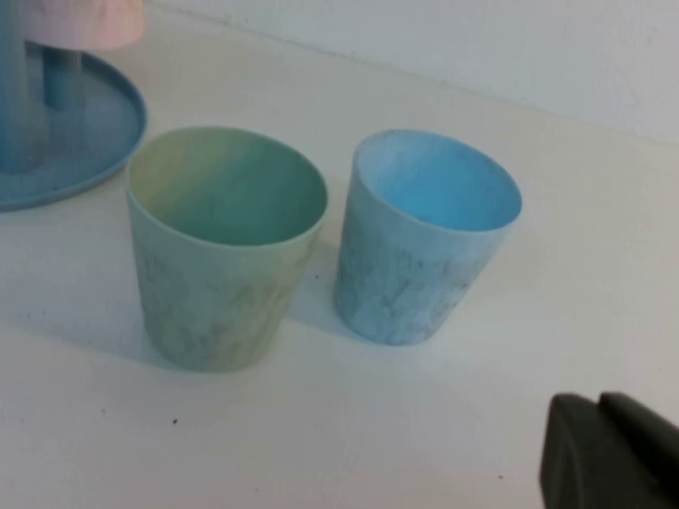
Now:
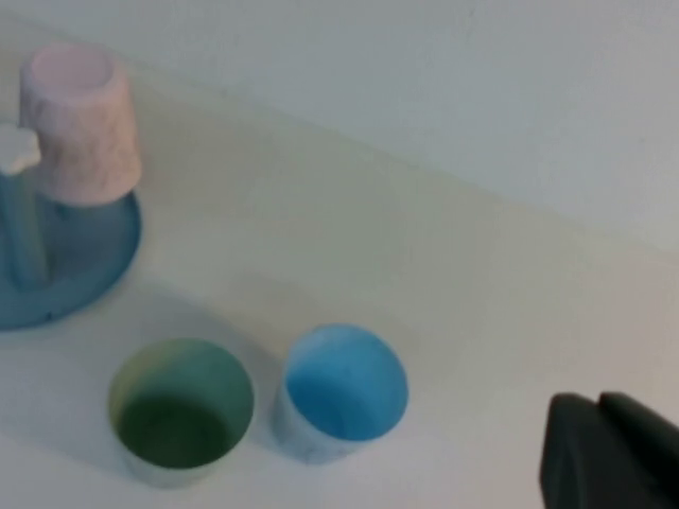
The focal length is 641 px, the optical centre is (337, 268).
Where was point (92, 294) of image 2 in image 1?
[92, 174]
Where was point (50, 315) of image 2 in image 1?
[40, 191]
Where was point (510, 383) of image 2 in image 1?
[609, 266]
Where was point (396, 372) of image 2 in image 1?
[493, 184]
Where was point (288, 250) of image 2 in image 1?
[319, 147]
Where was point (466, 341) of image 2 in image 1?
[545, 229]
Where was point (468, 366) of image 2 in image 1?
[555, 250]
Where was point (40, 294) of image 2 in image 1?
[27, 172]
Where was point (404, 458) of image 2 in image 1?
[508, 336]
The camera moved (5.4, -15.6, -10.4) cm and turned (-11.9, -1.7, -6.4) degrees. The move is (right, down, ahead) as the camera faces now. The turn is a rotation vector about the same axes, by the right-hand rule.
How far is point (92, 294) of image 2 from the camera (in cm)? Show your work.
Same point in image 1: (92, 174)
Lens distortion: small
With the camera's turn undone = (92, 174) rotated by (11.9, 1.7, 6.4) degrees = (120, 6)
Disparity in y = 6 − 294 = -288 px
Pixels from centre = 6 − 268 = -262 px
Depth = (focal length × move down − pixels from centre × move ahead) ÷ disparity = (641 × (-15.6) − (-262) × (-10.4)) ÷ (-288) = (-9999.6 − 2724.8) ÷ (-288) = -12724.4 ÷ (-288) = 44.2 cm
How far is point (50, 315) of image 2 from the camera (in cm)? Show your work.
Same point in image 1: (40, 191)
Lens distortion: small
With the camera's turn undone = (40, 191) rotated by (11.9, 1.7, 6.4) degrees = (66, 19)
Disparity in y = 19 − 315 = -296 px
Pixels from centre = 19 − 268 = -249 px
Depth = (focal length × move down − pixels from centre × move ahead) ÷ disparity = (641 × (-15.6) − (-249) × (-10.4)) ÷ (-296) = (-9999.6 − 2589.6) ÷ (-296) = -12589.2 ÷ (-296) = 42.5 cm
